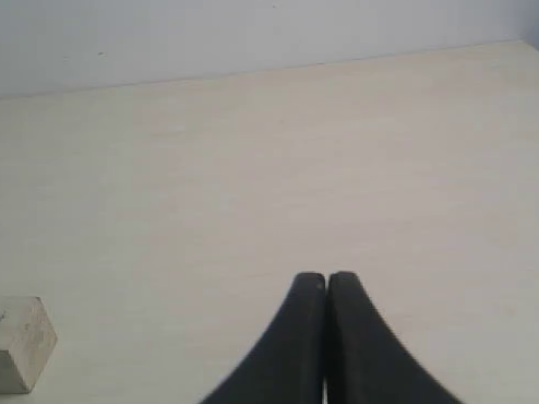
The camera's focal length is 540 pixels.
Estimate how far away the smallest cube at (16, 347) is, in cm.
29.5
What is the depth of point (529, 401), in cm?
29.2
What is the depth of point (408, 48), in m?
0.697
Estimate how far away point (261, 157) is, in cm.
50.3
